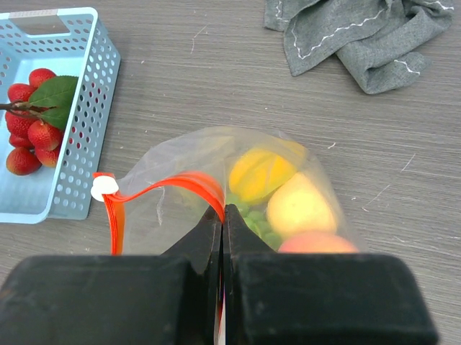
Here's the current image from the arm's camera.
Question: Teleop here, how wide is the yellow lemon near column 298, row 208 so I can set the jaws?
(A) 0.034 metres
(B) 0.103 metres
(C) 0.019 metres
(D) 0.059 metres
Answer: (D)

Question: Of the yellow lemon near column 298, row 208 and the grey cloth, which one is farther from the camera?
(A) the grey cloth
(B) the yellow lemon
Answer: (A)

